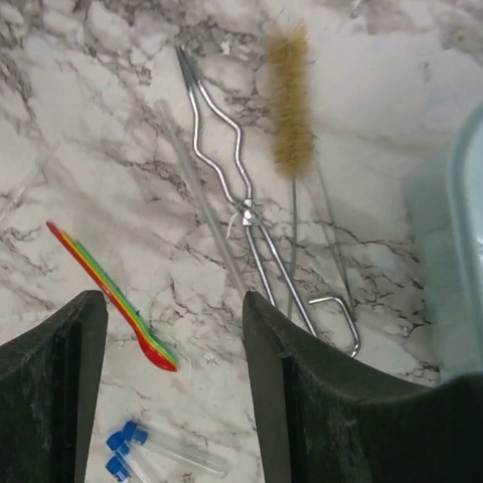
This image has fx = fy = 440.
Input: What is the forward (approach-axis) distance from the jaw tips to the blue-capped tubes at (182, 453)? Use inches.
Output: about 0.4 in
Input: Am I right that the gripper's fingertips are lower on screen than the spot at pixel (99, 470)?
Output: no
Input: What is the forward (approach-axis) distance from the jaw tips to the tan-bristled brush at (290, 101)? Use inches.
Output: about 6.8 in
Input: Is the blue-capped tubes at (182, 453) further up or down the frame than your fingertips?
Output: down
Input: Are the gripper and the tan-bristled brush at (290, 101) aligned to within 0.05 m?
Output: no
